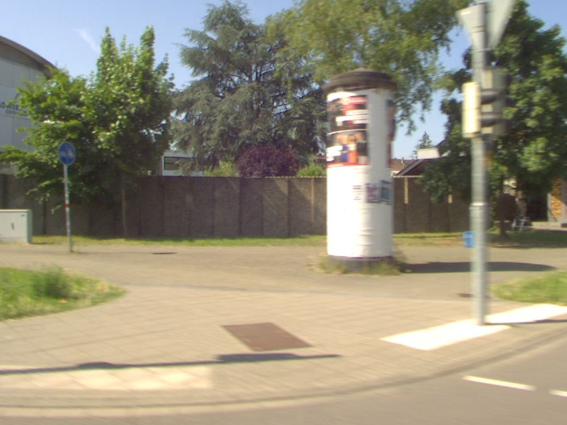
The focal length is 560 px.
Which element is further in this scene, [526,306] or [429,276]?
[429,276]

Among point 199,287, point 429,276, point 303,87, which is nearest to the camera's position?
point 199,287

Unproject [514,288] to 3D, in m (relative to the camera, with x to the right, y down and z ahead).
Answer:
(4.11, 1.29, 10.12)

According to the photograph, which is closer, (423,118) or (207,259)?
(207,259)

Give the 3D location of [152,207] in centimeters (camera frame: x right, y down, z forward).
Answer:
(-538, -22, 2293)

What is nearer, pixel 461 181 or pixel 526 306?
pixel 526 306

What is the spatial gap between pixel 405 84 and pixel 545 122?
5000 millimetres

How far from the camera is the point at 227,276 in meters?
11.4

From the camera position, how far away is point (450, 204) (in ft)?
79.7

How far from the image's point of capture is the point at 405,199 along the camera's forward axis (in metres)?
23.9

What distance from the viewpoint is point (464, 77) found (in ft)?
67.5

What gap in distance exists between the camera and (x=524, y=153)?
60.4 feet

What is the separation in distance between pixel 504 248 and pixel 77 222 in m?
16.2

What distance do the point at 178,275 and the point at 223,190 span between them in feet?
37.9

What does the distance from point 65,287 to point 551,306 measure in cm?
721

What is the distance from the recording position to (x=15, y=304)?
734 centimetres

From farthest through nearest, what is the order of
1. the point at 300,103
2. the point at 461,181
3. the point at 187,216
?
the point at 300,103
the point at 187,216
the point at 461,181

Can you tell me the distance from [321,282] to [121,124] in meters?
11.6

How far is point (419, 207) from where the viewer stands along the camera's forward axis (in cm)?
2389

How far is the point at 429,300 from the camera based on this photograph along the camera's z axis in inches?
356

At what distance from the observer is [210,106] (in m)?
44.8

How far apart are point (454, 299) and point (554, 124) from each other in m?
12.2

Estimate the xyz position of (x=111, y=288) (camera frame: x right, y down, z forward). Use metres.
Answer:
(-2.85, 1.20, 9.32)
